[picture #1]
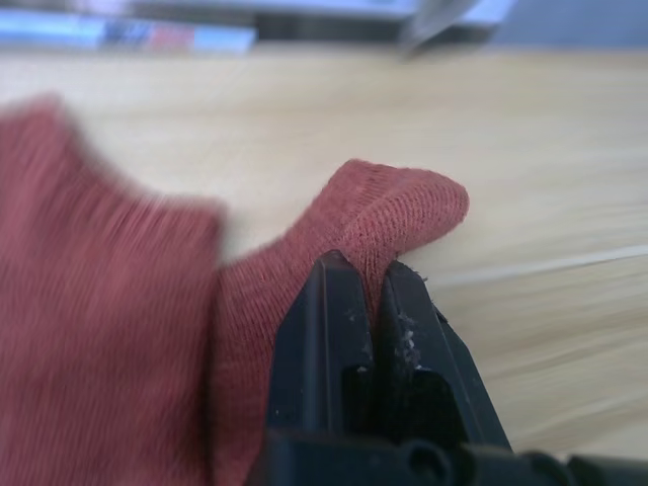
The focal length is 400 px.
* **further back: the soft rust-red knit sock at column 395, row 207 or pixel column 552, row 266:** pixel column 552, row 266
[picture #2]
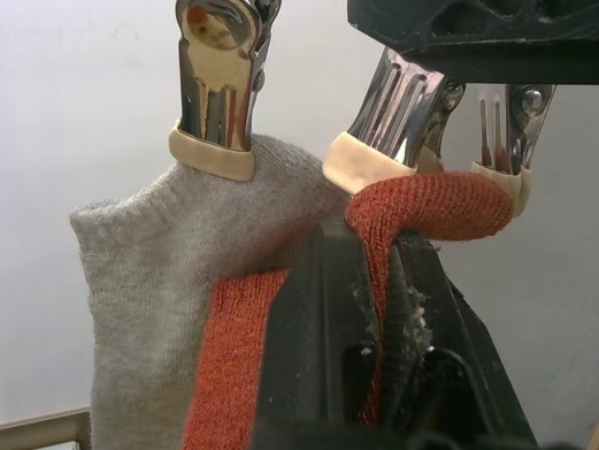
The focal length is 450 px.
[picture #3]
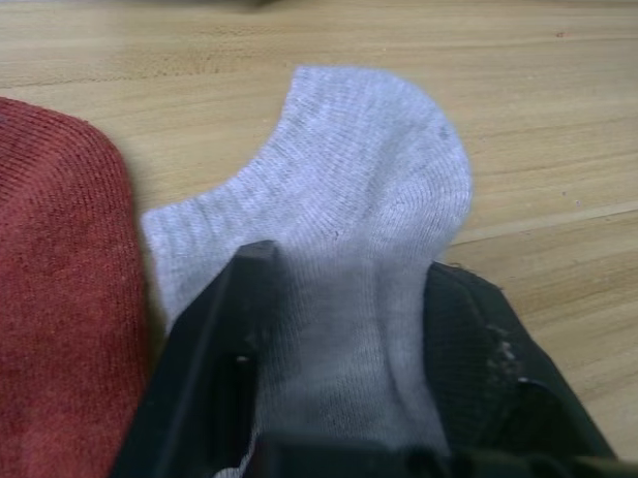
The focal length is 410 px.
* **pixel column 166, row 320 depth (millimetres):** 93
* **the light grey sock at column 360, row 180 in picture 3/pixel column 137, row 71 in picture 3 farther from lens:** pixel column 137, row 71 in picture 3
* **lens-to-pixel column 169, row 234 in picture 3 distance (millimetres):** 98
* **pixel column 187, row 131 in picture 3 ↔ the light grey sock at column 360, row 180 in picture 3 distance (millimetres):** 53
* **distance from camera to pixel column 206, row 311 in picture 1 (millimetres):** 96
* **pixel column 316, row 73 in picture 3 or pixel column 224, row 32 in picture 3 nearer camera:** pixel column 316, row 73 in picture 3
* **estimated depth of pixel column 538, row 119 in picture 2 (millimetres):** 114
